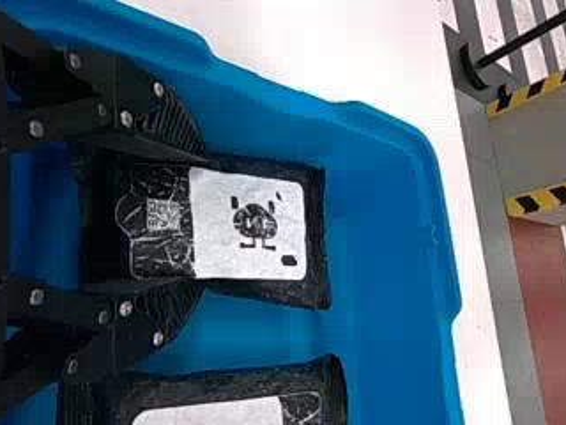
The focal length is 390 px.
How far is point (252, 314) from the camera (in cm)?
22.6
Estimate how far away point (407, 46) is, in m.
0.433
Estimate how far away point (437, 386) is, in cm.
22.3
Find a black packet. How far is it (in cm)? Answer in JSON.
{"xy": [290, 394], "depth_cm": 19.4}
